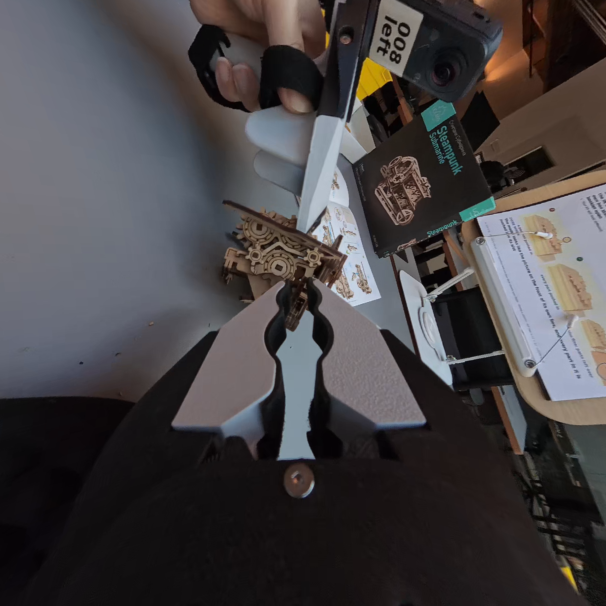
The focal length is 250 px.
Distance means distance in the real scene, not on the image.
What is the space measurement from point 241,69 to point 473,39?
144 millimetres

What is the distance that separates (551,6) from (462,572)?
22.955 feet

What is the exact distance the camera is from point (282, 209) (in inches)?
10.53

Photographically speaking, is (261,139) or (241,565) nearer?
(241,565)

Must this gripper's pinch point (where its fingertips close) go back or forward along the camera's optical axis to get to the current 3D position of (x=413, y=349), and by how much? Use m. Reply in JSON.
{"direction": "forward", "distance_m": 0.275}

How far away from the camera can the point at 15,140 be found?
0.389 ft

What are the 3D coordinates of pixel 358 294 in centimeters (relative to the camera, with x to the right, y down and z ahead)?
(7.3, -1.2, 33.7)

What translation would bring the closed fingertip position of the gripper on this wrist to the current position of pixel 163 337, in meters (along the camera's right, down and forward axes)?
(-0.076, 0.032, -0.012)

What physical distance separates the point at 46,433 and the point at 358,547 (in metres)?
0.106

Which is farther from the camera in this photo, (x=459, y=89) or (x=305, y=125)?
(x=459, y=89)

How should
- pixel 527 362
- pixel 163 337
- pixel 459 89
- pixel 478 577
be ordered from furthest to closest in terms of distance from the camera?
pixel 527 362
pixel 459 89
pixel 163 337
pixel 478 577

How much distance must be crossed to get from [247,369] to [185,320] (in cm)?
9.2

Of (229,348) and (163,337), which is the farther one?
(163,337)

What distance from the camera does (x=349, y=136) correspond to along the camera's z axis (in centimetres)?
42.7

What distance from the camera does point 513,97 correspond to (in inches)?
181.06

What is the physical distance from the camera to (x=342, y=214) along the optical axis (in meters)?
0.370

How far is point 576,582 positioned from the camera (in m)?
3.319

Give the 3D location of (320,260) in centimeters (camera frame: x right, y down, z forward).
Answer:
(1.1, -2.6, 15.3)

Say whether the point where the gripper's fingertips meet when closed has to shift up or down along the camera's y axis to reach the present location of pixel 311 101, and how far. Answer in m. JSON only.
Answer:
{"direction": "up", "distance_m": 0.102}

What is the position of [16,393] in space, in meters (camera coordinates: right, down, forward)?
(-0.108, 0.034, 0.096)

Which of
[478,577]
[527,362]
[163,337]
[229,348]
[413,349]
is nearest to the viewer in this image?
[478,577]

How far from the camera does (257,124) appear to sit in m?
0.151

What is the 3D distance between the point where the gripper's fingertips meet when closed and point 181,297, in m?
0.074

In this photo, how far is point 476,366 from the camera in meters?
1.188

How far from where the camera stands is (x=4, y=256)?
104 millimetres

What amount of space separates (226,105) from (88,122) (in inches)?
3.76

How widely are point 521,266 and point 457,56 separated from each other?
0.328 meters
